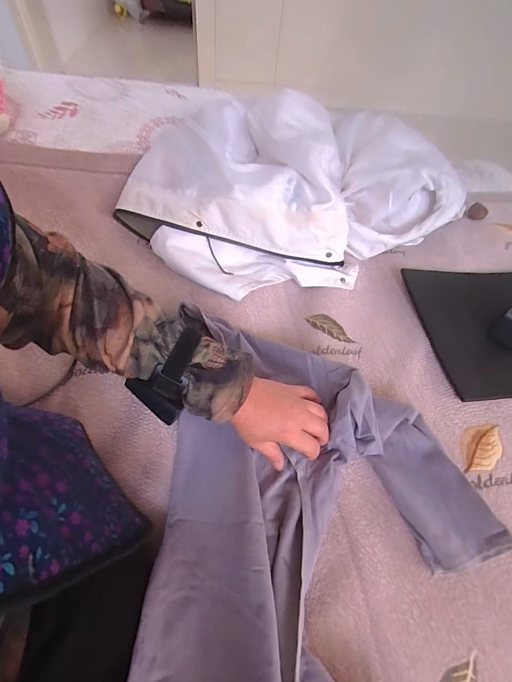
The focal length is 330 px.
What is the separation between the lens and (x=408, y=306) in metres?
0.564

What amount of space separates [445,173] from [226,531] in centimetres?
60.4

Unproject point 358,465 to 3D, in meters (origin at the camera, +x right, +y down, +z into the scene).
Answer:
(0.131, 0.158, 0.419)

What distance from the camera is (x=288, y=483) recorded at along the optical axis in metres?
0.389

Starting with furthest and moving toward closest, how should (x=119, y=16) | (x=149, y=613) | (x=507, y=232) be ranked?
(x=119, y=16) > (x=507, y=232) > (x=149, y=613)

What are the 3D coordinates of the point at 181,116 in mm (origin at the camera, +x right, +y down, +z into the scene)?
(-133, -399, 584)

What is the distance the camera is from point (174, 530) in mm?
358

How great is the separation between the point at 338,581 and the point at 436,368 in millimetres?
321

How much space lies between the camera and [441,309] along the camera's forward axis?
21.81 inches

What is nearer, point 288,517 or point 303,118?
point 288,517

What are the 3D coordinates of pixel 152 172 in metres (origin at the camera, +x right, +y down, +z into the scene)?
(-0.174, -0.283, 0.554)

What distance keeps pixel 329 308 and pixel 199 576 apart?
39.4 centimetres

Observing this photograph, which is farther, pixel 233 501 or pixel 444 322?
pixel 444 322

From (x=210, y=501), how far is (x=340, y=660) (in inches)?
7.53

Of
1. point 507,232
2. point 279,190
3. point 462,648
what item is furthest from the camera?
point 507,232

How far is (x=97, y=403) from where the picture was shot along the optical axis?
0.436m

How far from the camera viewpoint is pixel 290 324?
0.524 m

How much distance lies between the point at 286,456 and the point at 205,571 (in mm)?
142

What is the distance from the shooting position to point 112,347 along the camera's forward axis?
0.987 feet

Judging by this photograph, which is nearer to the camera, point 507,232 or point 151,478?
point 151,478

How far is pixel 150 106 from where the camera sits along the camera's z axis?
1.997ft

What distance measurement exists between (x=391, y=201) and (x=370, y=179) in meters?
0.058

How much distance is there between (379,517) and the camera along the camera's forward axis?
0.386 metres
